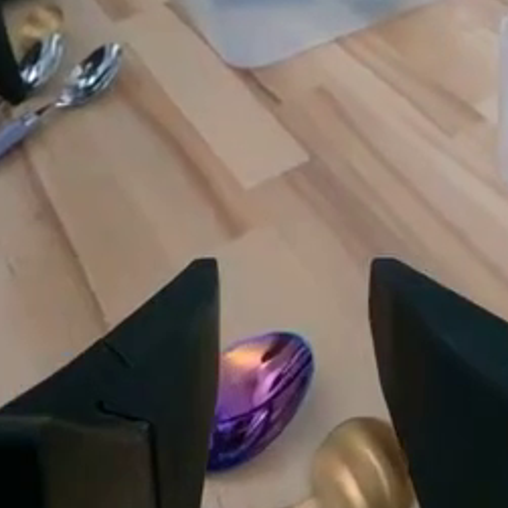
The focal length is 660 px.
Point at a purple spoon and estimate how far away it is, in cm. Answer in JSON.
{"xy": [268, 361], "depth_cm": 24.7}
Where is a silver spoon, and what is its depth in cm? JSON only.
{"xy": [92, 77], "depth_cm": 42.0}
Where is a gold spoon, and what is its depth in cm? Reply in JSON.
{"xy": [361, 488], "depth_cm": 22.2}
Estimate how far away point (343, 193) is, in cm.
34.1
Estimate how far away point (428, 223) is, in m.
0.32
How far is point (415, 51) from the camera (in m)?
0.42
